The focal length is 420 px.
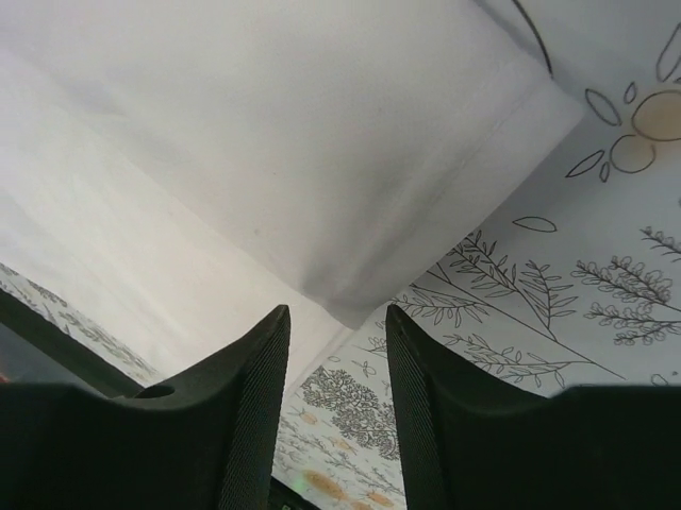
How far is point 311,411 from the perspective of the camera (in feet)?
0.867

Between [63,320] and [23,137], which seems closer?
[23,137]

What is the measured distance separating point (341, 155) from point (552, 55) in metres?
0.064

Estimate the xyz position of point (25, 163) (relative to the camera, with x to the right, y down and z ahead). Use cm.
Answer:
(-17.8, -5.4, 23.3)

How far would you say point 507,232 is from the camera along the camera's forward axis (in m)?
0.125

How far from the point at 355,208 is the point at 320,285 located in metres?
0.047

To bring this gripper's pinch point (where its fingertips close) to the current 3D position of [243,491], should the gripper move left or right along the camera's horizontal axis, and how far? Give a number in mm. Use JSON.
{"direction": "left", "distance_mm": 17}

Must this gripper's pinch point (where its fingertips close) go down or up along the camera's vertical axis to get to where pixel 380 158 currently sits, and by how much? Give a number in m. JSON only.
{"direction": "up", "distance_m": 0.050}

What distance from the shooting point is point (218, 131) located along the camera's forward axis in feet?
0.498

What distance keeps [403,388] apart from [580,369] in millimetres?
81

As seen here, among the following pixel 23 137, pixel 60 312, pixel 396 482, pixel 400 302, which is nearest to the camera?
pixel 400 302

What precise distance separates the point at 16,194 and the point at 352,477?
0.974 feet

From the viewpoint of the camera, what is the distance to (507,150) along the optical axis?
0.109 meters

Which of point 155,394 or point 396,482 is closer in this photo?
point 155,394

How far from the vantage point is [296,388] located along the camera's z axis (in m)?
0.253

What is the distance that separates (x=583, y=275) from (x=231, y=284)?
156mm

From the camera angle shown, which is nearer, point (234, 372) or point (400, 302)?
point (234, 372)

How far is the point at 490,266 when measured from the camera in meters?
0.135

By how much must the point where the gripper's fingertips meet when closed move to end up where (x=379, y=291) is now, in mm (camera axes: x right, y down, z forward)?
(16, -7, 14)

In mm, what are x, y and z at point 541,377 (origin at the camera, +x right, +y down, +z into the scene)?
(75, 44, 156)

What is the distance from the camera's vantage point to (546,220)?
4.61 inches

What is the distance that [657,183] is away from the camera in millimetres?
99

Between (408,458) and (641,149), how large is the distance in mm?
90

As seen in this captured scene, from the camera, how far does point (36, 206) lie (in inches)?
10.29

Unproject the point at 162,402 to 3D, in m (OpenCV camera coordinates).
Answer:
(-0.028, 0.023, 0.066)

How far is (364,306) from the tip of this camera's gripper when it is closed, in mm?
27

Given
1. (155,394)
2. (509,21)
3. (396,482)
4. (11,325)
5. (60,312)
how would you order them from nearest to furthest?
(155,394) < (509,21) < (396,482) < (60,312) < (11,325)
